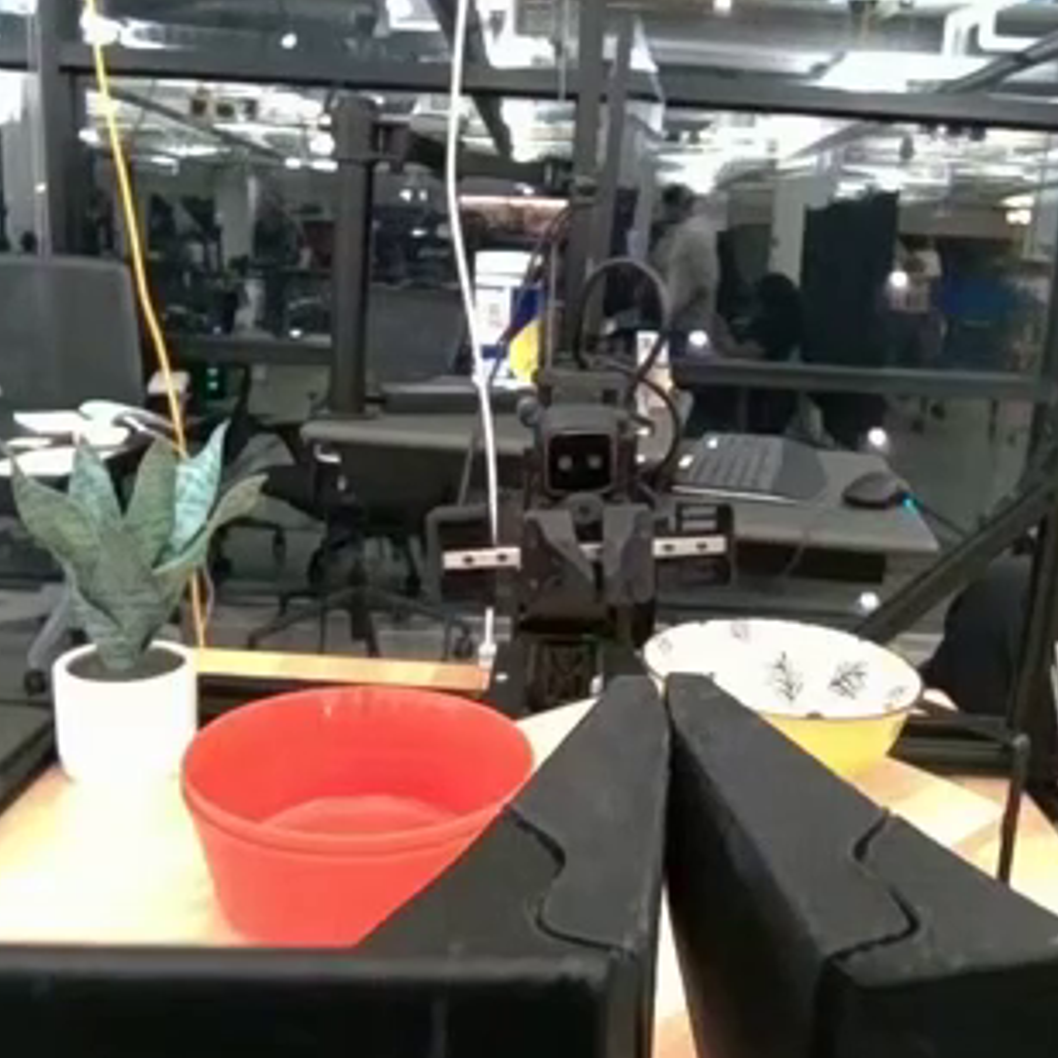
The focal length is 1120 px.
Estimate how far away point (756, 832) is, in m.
0.072
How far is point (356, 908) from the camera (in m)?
0.356
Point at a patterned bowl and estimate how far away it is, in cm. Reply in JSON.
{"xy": [815, 677], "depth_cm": 53.3}
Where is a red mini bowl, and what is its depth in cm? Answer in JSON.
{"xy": [349, 780], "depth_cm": 44.5}
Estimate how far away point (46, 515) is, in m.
0.778
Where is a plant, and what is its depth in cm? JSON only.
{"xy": [125, 549], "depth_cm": 78.7}
